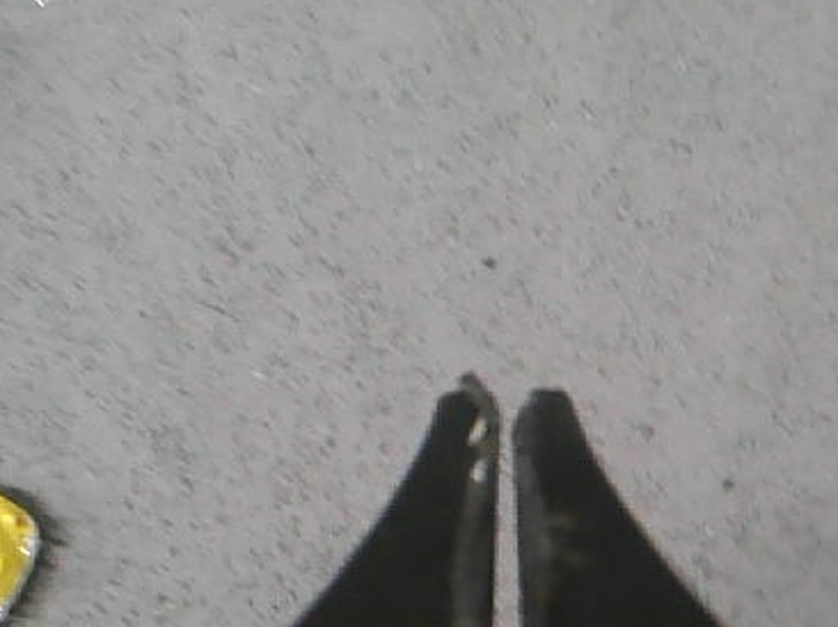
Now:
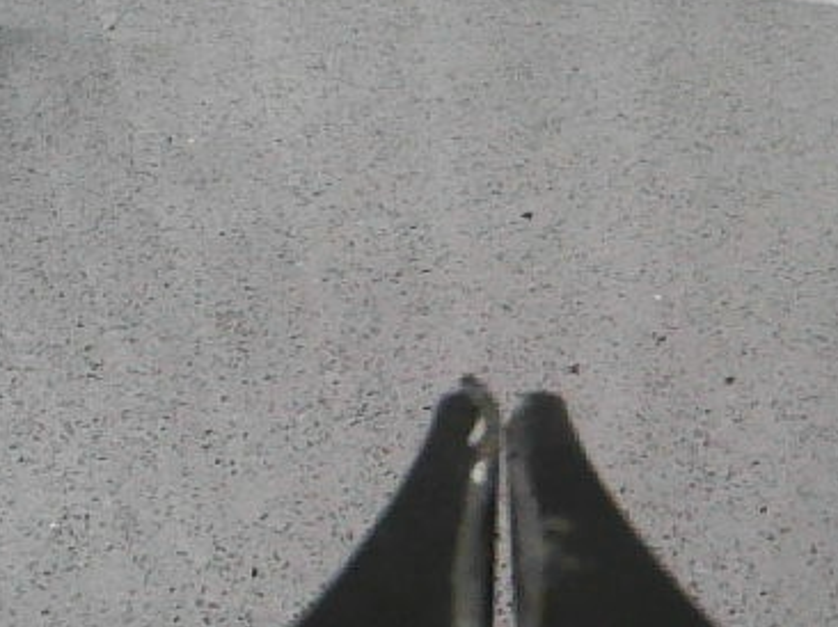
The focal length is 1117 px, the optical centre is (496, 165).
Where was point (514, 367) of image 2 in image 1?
hidden
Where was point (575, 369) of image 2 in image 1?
hidden
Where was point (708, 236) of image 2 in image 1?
[692, 275]
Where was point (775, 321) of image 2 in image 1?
[770, 390]
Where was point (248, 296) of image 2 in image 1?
[182, 400]
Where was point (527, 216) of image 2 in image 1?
[488, 260]
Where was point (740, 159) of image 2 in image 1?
[722, 158]
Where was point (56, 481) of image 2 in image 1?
out of view
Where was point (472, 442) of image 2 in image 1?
on the gripper
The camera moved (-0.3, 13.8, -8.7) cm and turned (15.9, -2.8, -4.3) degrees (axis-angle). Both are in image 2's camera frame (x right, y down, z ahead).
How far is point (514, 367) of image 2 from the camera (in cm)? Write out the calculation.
Match in image 1: hidden, so can't triangulate
Estimated depth ≈ 44.2 cm
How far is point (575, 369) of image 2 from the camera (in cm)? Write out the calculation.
Match in image 1: hidden, so can't triangulate
Estimated depth ≈ 44.0 cm
